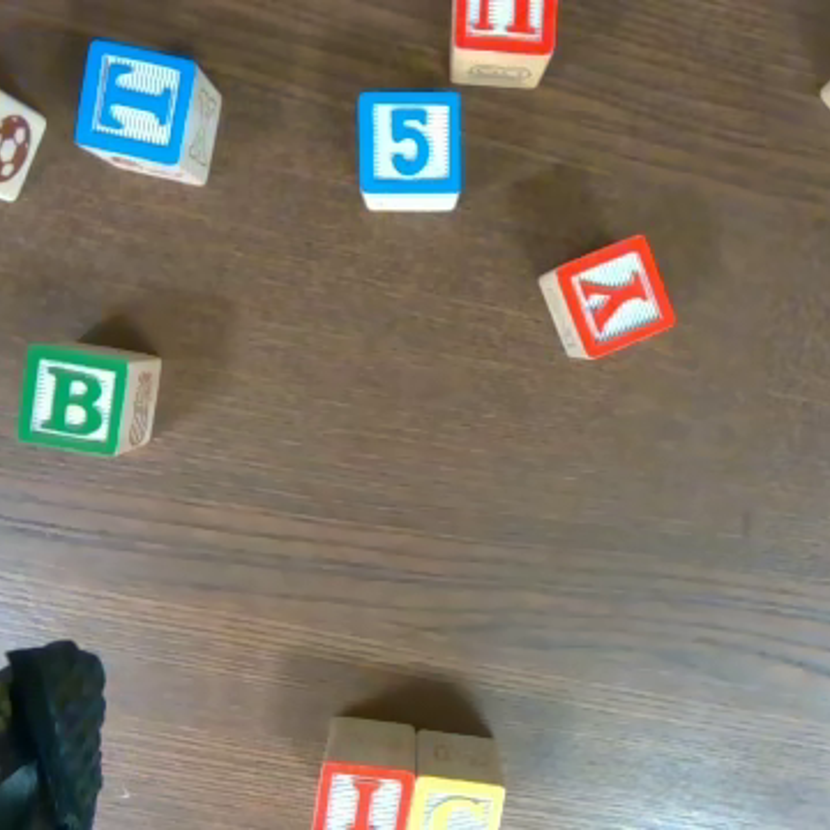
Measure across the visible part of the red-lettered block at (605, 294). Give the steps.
Physical size ≈ 3.0 cm
Endpoints: (590, 256), (626, 346)
Apparent size = √((626 - 590)² + (346 - 256)²) = 97 px
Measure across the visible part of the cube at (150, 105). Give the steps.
Physical size ≈ 3.4 cm
Endpoints: (136, 172), (162, 55)
Apparent size = √((162 - 136)² + (172 - 55)²) = 120 px
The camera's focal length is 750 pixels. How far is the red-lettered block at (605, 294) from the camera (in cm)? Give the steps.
Distance from the camera = focal length × physical size / apparent size = 750 × 3.0 / 97 = 23.2 cm
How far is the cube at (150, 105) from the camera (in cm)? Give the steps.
Distance from the camera = focal length × physical size / apparent size = 750 × 3.4 / 120 = 21.2 cm
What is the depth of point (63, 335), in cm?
25.0
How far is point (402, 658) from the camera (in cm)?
26.8
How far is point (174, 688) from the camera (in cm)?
26.4
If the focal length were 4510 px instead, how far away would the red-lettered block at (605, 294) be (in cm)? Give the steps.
Distance from the camera = focal length × physical size / apparent size = 4510 × 3.0 / 97 = 139.5 cm
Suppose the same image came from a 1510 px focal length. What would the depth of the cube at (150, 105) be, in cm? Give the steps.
Distance from the camera = focal length × physical size / apparent size = 1510 × 3.4 / 120 = 42.8 cm
